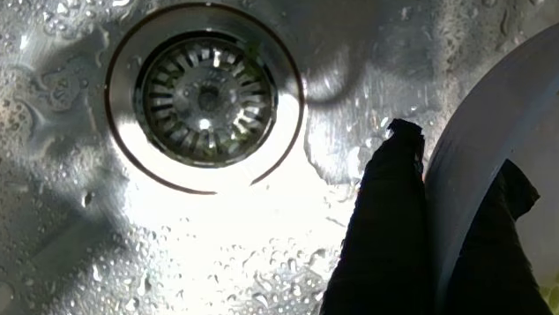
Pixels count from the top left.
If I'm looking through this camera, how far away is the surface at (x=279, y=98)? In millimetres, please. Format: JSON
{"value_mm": 367}
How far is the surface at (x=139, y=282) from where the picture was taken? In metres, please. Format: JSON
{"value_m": 0.394}
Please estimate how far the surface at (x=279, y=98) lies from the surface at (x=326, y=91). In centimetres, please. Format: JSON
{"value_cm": 3.0}
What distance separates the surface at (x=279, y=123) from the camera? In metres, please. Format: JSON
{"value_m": 0.371}
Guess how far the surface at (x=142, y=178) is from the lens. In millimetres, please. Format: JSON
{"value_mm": 377}
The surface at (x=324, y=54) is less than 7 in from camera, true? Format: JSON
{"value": false}
